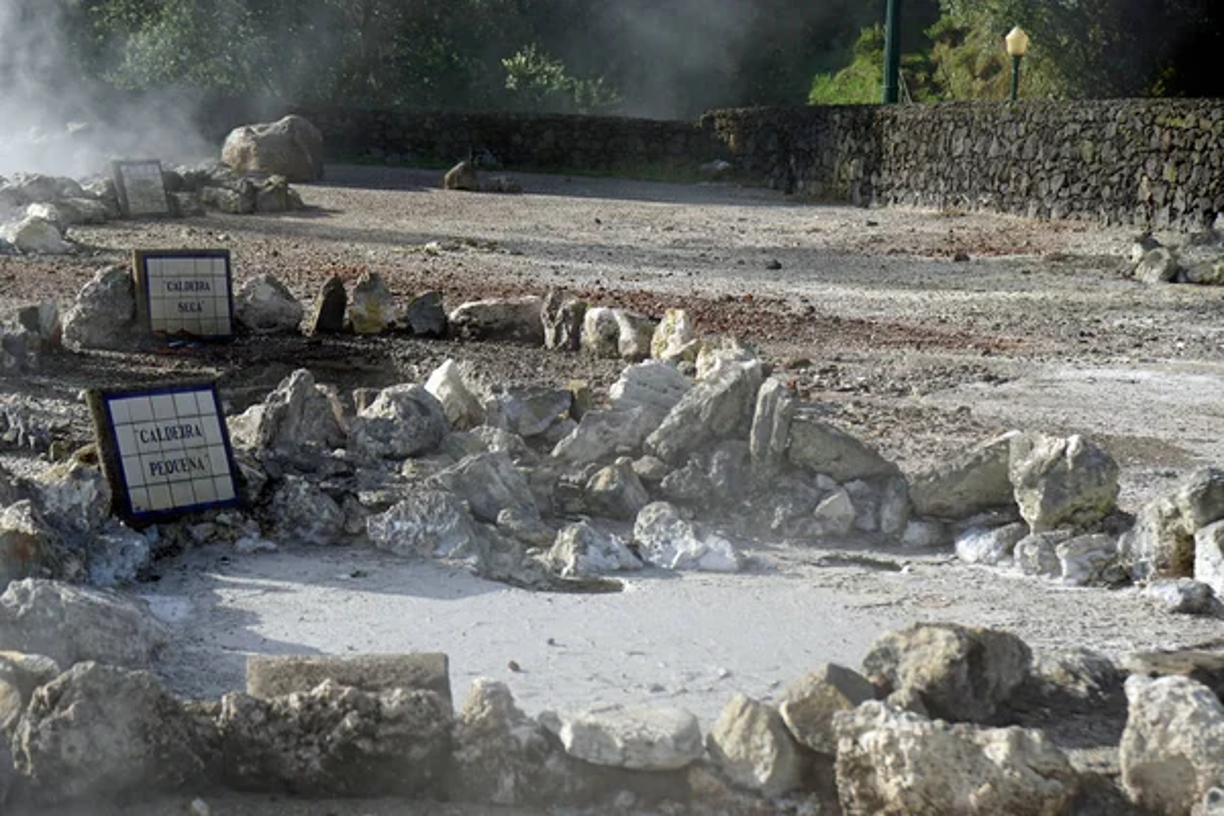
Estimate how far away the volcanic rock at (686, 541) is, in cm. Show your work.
Opposite edges: (639, 511), (737, 571)
Actual span: about 34.8 cm
Span in the image = sqrt((737 - 639)^2 + (571 - 511)^2) = 115 px
Focal length: about 3460 px
Depth = focal length * actual span / span in the image = 3460 * 34.8 / 115 = 1047.0 cm
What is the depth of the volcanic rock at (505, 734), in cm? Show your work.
Opposite edges: (500, 681), (500, 805)
Actual span: about 24.7 cm
Span in the image = 805 - 681 = 124 px
Depth = focal length * actual span / span in the image = 3460 * 24.7 / 124 = 689.2 cm
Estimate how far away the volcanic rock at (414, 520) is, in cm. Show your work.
Opposite edges: (365, 524), (475, 532)
Actual span: about 33.6 cm
Span in the image = sqrt((475 - 365)^2 + (532 - 524)^2) = 110 px
Depth = focal length * actual span / span in the image = 3460 * 33.6 / 110 = 1056.9 cm
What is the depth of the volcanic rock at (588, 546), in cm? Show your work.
Opposite edges: (546, 560), (634, 553)
Actual span: about 26.2 cm
Span in the image = sqrt((634 - 546)^2 + (560 - 553)^2) = 88 px
Depth = focal length * actual span / span in the image = 3460 * 26.2 / 88 = 1030.1 cm
